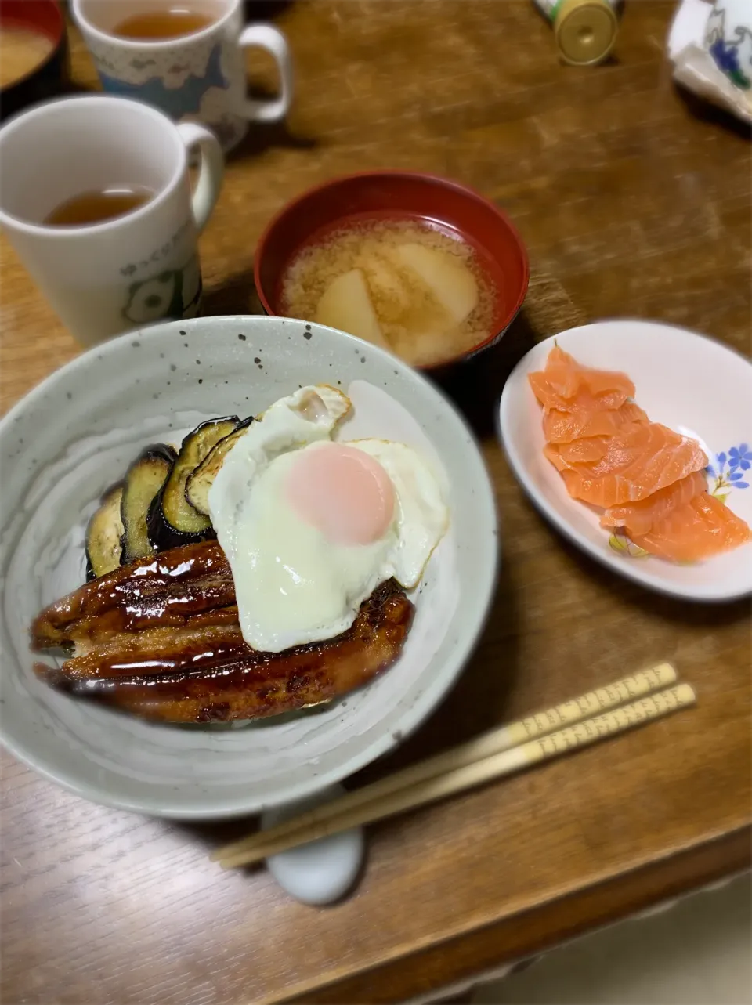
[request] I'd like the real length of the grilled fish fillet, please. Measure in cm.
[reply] 14.4
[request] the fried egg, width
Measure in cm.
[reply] 9.5
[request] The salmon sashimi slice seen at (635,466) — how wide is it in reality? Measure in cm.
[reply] 3.1
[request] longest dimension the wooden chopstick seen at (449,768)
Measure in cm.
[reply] 19.2
